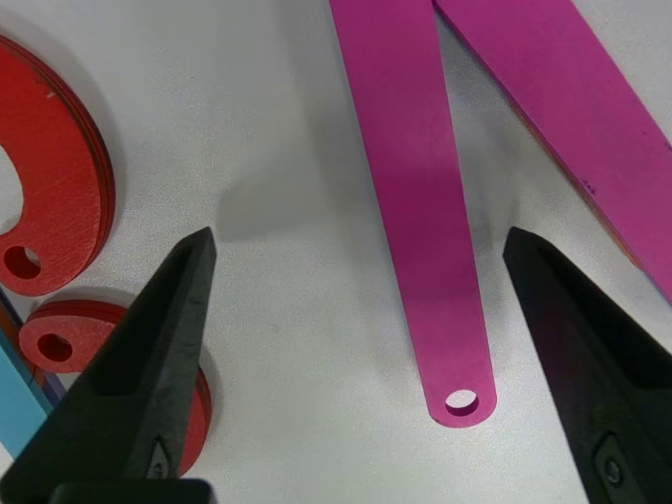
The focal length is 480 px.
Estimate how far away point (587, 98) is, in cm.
10.4
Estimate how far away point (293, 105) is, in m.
0.116
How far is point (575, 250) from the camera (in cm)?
12.9
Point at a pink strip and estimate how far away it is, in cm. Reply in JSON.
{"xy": [384, 27], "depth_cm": 9.8}
